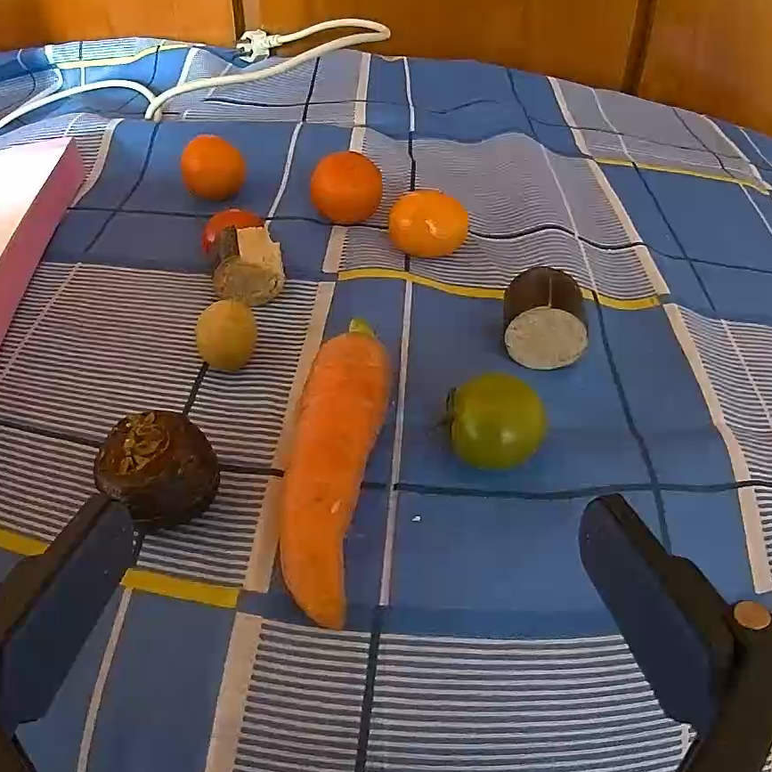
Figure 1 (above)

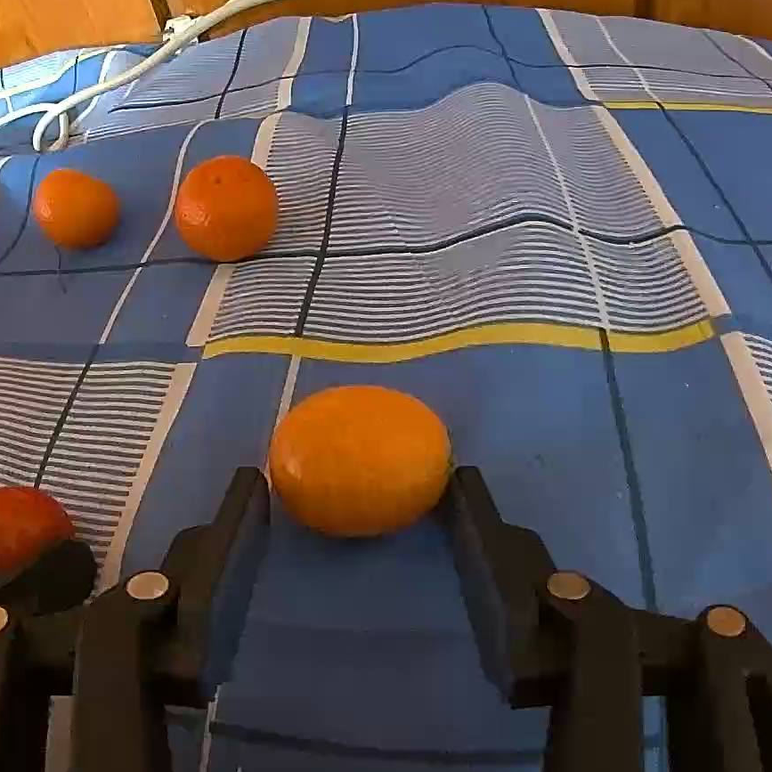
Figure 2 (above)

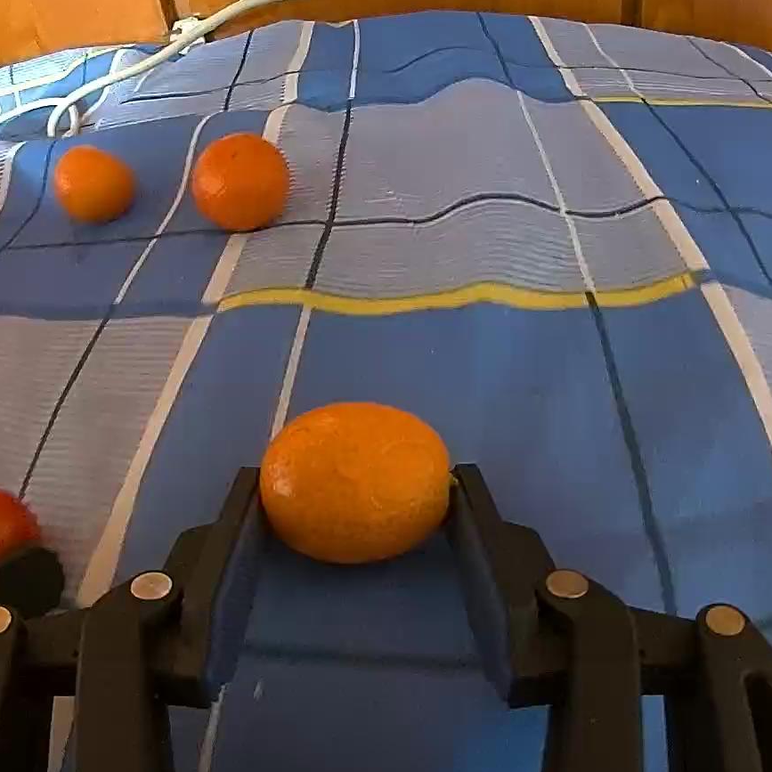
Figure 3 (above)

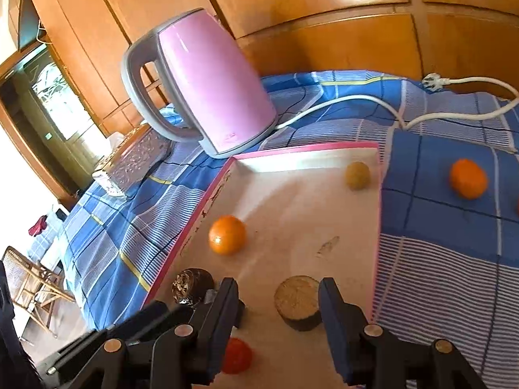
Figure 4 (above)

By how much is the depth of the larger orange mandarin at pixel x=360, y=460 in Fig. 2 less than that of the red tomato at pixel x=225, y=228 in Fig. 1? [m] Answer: 0.131
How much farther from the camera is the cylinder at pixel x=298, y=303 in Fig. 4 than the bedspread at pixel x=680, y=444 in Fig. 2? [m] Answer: 0.034
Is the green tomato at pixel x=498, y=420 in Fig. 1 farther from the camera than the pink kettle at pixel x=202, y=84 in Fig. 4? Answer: No
